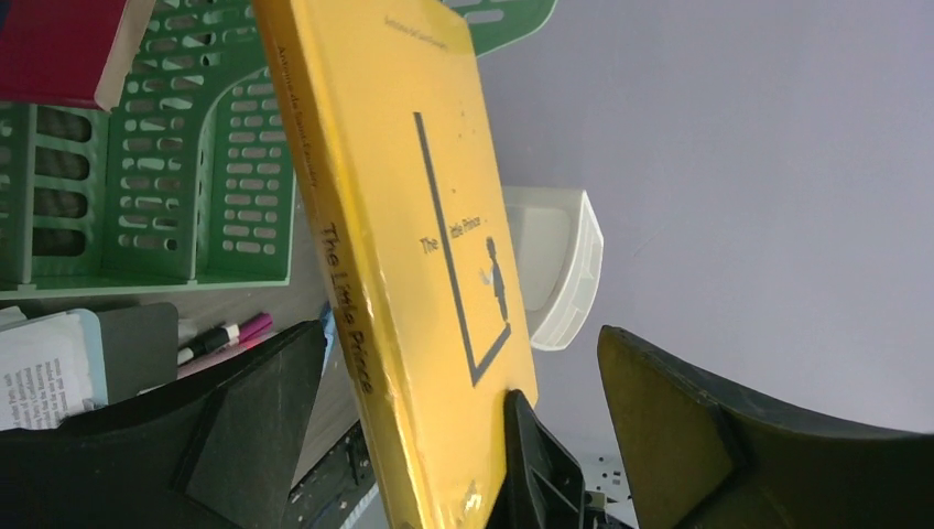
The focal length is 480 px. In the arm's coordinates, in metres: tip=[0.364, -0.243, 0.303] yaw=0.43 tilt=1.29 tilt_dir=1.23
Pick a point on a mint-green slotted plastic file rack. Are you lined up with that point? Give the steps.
Mint-green slotted plastic file rack: pixel (147, 190)
Where the gripper would land, going straight down: (422, 320)
Gap right in the image ≈ 0.064 m, ignoring height (the point only appears left of the landing spot because of the viewpoint)
Gap up in the image ≈ 0.049 m
Image right, in the arm's axes = (cos(yaw), sin(yaw)) = (cos(0.43), sin(0.43)) = (0.909, 0.417)
Image up, in the arm's axes = (-sin(yaw), cos(yaw)) = (-0.417, 0.909)
Move = gap right * image right + gap up * image up = 0.064 * (0.909, 0.417) + 0.049 * (-0.417, 0.909) = (0.038, 0.071) m
New position = tip + move = (0.364, -0.243) + (0.038, 0.071) = (0.402, -0.172) m
Distance to move = sqrt(0.038^2 + 0.071^2) = 0.081 m
Lined up (within 0.02 m)? 0.081 >= 0.02, so no
